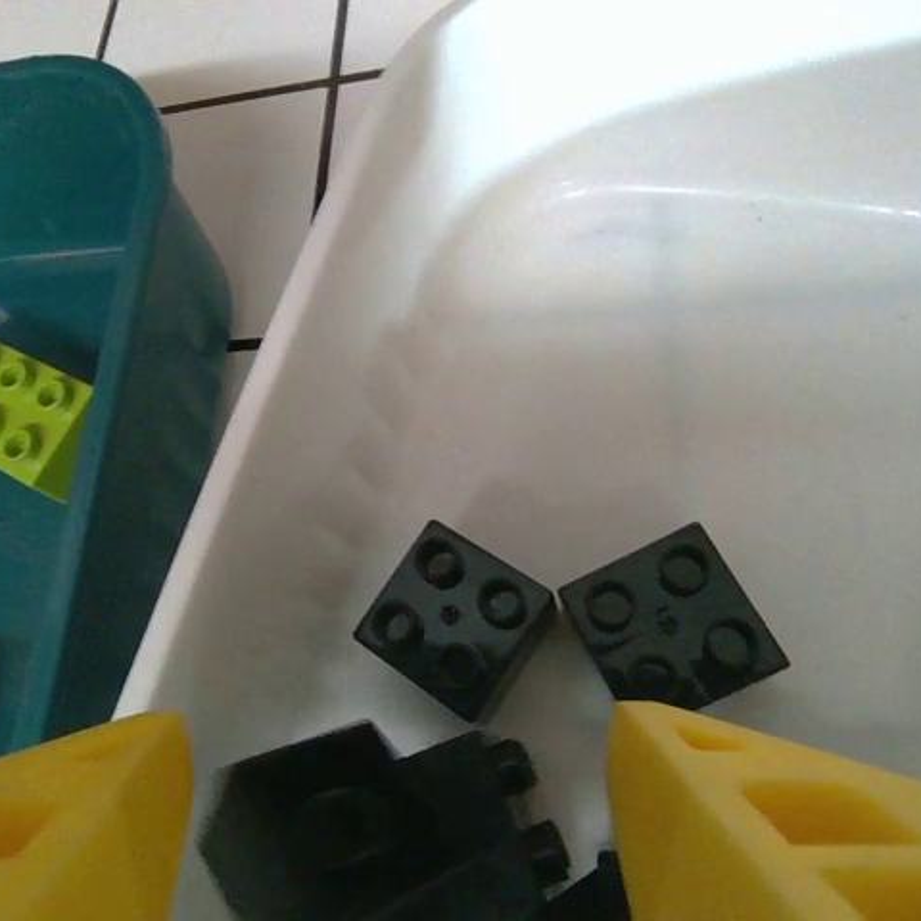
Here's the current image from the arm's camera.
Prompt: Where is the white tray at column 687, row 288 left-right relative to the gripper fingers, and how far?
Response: Measured sideways from the fingers, the position of the white tray at column 687, row 288 is 3.0in right.

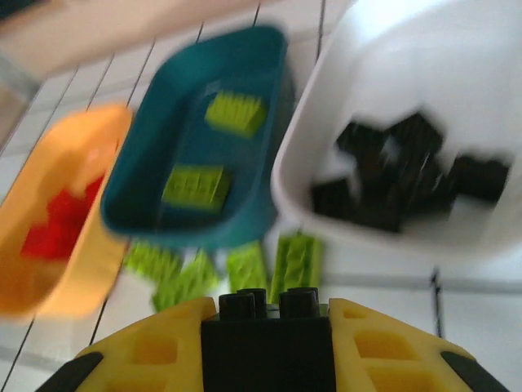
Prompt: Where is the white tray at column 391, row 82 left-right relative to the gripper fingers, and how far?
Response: Measured sideways from the fingers, the position of the white tray at column 391, row 82 is 4.8in right.

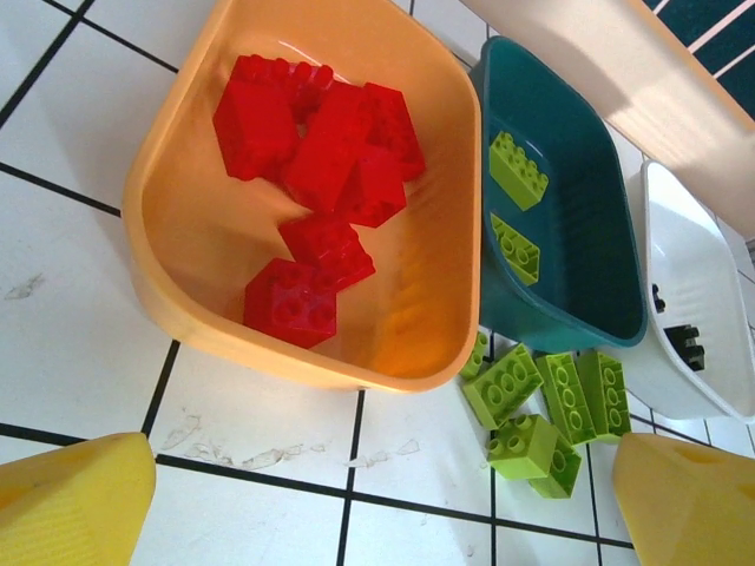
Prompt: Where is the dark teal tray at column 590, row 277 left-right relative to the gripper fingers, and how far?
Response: Measured sideways from the fingers, the position of the dark teal tray at column 590, row 277 is 6.8in right.

